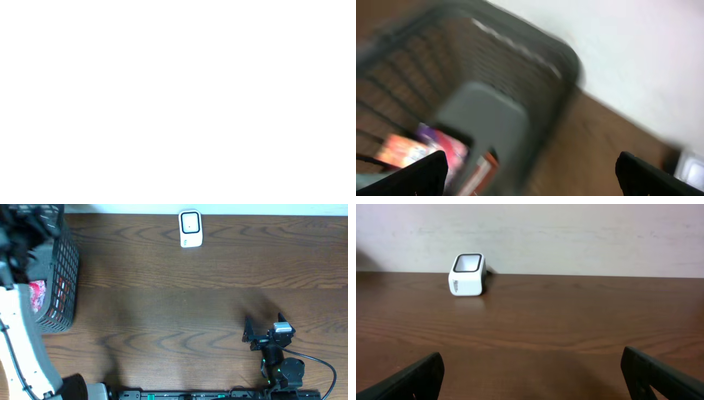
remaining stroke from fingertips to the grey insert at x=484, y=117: 34.2cm
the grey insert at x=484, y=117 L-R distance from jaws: left by 13.0cm
